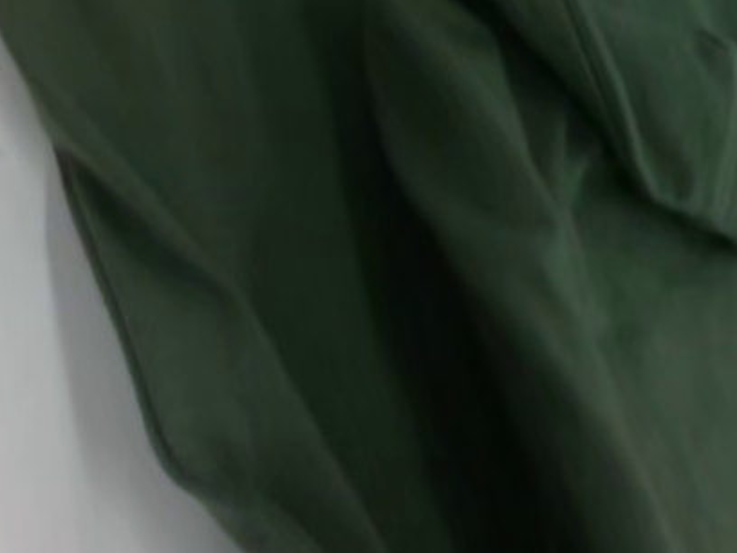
line length point (x=403, y=129) to point (x=374, y=22) (inches): 1.1
line length point (x=492, y=74) to point (x=429, y=20) (inches): 0.8
line length point (x=434, y=279) to point (x=190, y=311) (inches): 2.4
point (x=492, y=74) depth value (inches): 10.5
sensor-to-point (x=403, y=129) distance (inches): 9.9
point (x=190, y=311) depth (inches): 8.2
